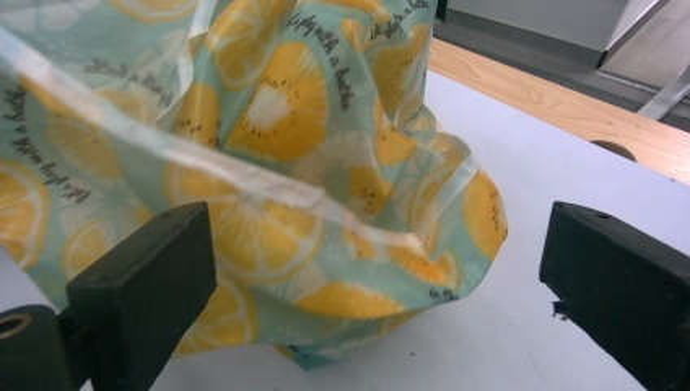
does the camera sit more than 66cm from point [658, 202]
Reply YES or NO. Answer: NO
Point [557, 321] and point [637, 365]: which of them is farther from the lens? Answer: Looks like point [557, 321].
how far away is point [572, 44] from point [557, 321]
(in cm) Answer: The distance is about 165.4cm.
Distance of point [521, 250] from the lens? (in cm) Answer: Somewhere near 27.1cm.
